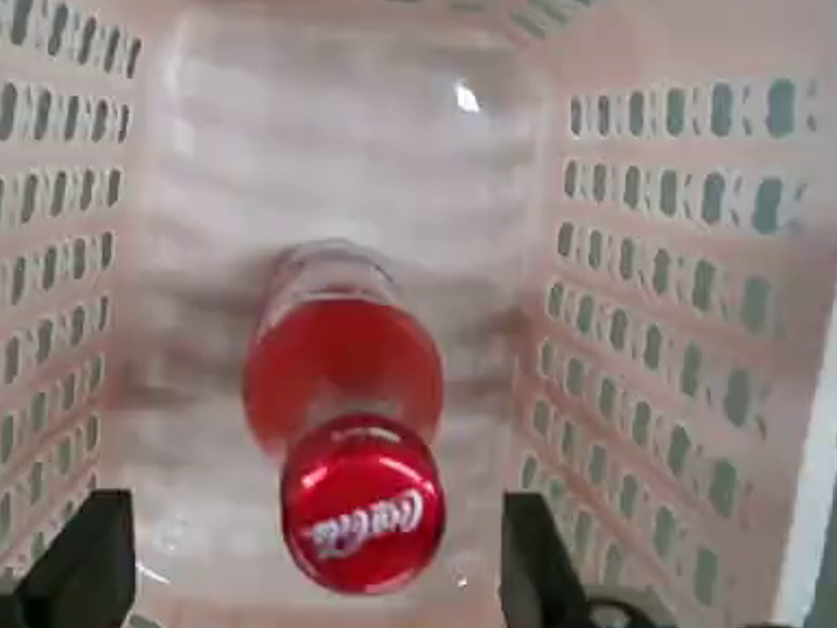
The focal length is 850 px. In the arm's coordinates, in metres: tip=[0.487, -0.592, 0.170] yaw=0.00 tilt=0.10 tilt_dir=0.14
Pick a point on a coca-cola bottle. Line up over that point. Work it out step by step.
Coca-cola bottle: pixel (356, 502)
Spot straight below the gripper: (320, 521)
Offset right in the image ≈ 0.006 m
Offset up in the image ≈ 0.010 m
Image right, in the arm's axes = (cos(yaw), sin(yaw)) = (cos(0.00), sin(0.00)) = (1.000, 0.000)
Image up, in the arm's axes = (-sin(yaw), cos(yaw)) = (0.000, 1.000)
Move = offset right · image right + offset up · image up = 0.006 · (1.000, 0.000) + 0.010 · (0.000, 1.000) = (0.006, 0.010) m
Target = tip + move = (0.487, -0.592) + (0.006, 0.010) = (0.493, -0.582) m
Distance to move = √(0.006² + 0.010²) = 0.012 m
Lined up before moving (within 0.02 m)? 0.012 < 0.02, so yes
